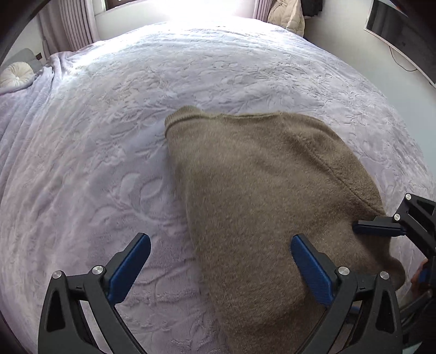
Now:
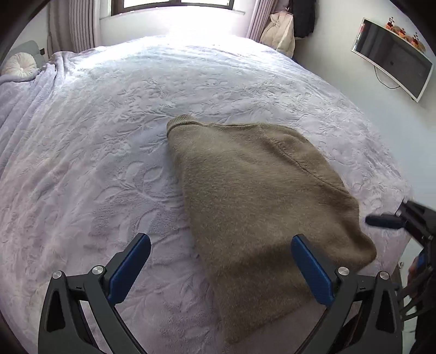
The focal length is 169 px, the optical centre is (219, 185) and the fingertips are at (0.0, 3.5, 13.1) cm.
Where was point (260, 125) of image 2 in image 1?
[282, 115]
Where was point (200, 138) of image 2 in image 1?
[206, 139]
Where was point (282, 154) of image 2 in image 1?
[313, 157]
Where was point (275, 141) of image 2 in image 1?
[303, 138]
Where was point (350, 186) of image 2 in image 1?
[383, 190]
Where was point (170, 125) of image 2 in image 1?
[170, 121]
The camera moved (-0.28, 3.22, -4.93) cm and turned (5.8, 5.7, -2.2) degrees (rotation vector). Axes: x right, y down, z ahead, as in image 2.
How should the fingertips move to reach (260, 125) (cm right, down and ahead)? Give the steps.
Match in image 1: (282, 115)
Lens distortion: too large to triangulate
Depth: about 26.1 cm
Right of the camera: about 6.9 cm
Down from the camera: about -10.0 cm
Offset = (right, down, depth) - fingertips = (6.9, -10.0, 26.1) - (0.0, 3.5, 13.1) = (6.9, -13.5, 13.0) cm
Between the fingers? no
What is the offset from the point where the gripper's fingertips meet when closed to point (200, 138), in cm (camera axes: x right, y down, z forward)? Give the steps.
Match in image 1: (206, 139)
Lens distortion: small
With the camera's turn undone = (206, 139) rotated by (-5.8, -5.7, 2.2) degrees = (191, 156)
Disparity in y = 156 - 138 = 18 px
Pixels from centre = 156 - 185 = -29 px
Depth = (focal length * move down - pixels from centre * move ahead) / disparity = (169 * 3.22 - (-29) * (-4.93)) / 18 = (544.18 - 142.97) / 18 = 401.21 / 18 = 22.3 cm
Right of the camera: about -2.6 cm
Down from the camera: about -6.4 cm
Offset = (right, down, depth) - fingertips = (-2.6, -6.4, 22.3) - (0.0, 3.5, 13.1) = (-2.6, -9.9, 9.2) cm
Between the fingers? no
